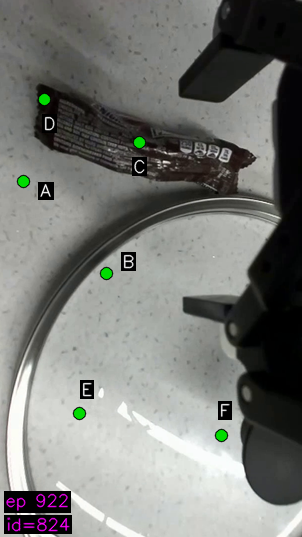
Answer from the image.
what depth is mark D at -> 18.8 cm
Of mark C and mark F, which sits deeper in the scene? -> mark F
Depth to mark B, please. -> 22.1 cm
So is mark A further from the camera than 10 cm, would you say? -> yes
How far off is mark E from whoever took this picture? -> 21.7 cm
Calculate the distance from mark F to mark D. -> 23.5 cm
